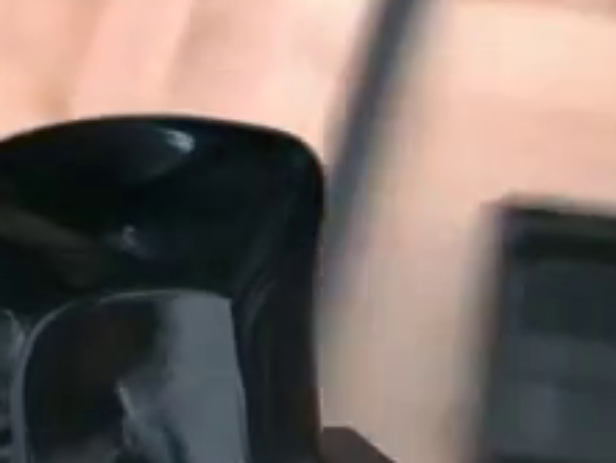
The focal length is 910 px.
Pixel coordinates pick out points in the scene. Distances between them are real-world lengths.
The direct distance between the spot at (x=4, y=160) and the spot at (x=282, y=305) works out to 1.8 in.
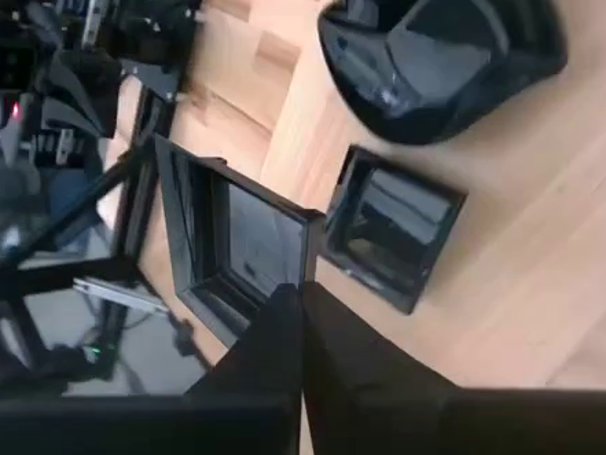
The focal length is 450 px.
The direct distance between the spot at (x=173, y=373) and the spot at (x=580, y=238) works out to 25.1 in.
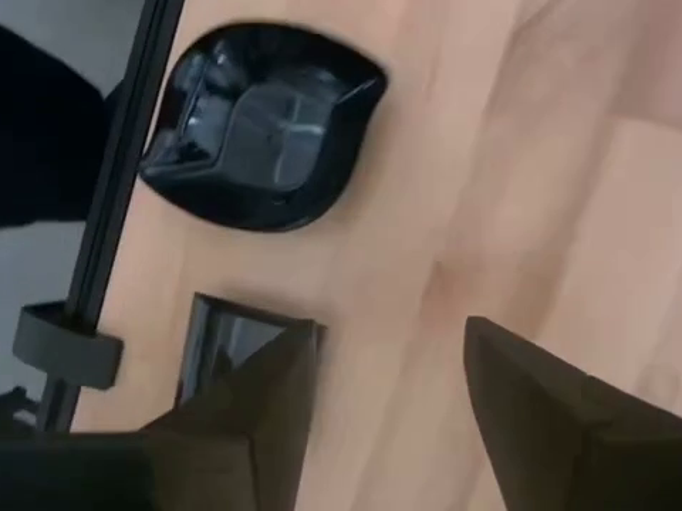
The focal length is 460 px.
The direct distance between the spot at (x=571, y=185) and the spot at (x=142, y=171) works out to 6.8 in.
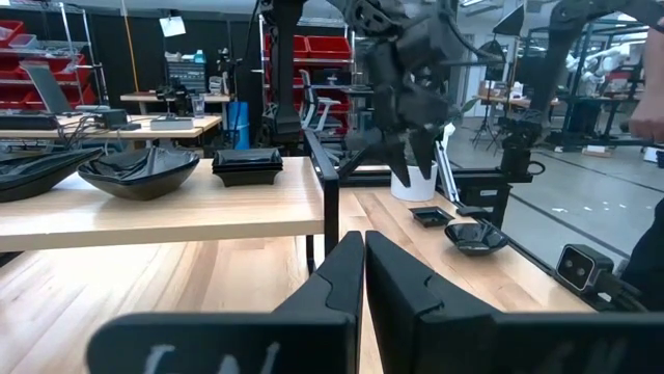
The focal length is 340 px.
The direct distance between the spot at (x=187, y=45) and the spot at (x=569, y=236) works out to 162.8 in.
